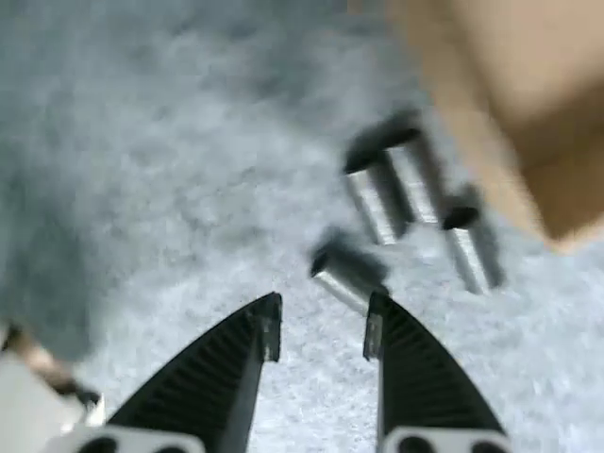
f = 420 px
Question: Check the photo: how much farther is the spot at pixel 125,125 than the spot at pixel 225,421?
Answer: Around 8.4 cm, I think.

Question: Can you tell how far the spot at pixel 323,101 is from the camera?
Answer: Around 16.9 cm.

Question: How far is the spot at pixel 323,101 located from the spot at pixel 431,412?
Answer: Around 12.3 cm, point to point.

Question: Find the depth of the spot at pixel 392,100.
Answer: It's roughly 17.1 cm from the lens.

Question: Is the spot at pixel 431,412 out past 4 cm from the camera? (yes/no)
Answer: yes

Question: Quick one: depth of the spot at pixel 464,240?
Answer: Roughly 17.7 cm from the viewpoint.

Question: Under 15 cm from the camera, the spot at pixel 553,320? (yes/no)
Answer: no

Question: Give me the direct distance from the spot at pixel 125,125 to the spot at pixel 553,320.
Answer: That's roughly 21.7 cm.

